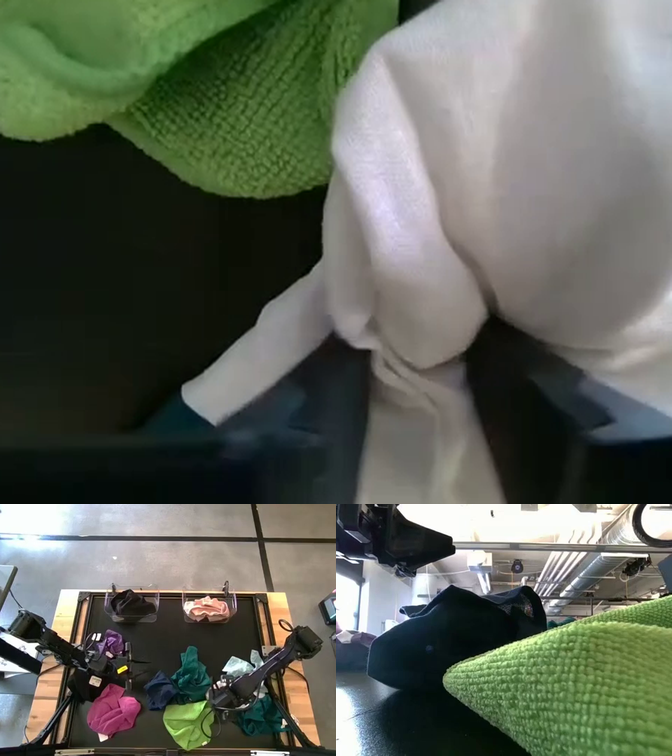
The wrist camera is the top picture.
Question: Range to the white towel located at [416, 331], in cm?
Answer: roughly 8.4 cm

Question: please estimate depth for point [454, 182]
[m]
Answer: roughly 0.086 m

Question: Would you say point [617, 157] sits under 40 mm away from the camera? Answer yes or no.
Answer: no

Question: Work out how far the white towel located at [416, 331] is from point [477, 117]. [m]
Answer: roughly 0.040 m

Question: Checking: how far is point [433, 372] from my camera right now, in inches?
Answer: roughly 3.5 in

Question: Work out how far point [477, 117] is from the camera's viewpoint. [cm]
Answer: roughly 8.4 cm

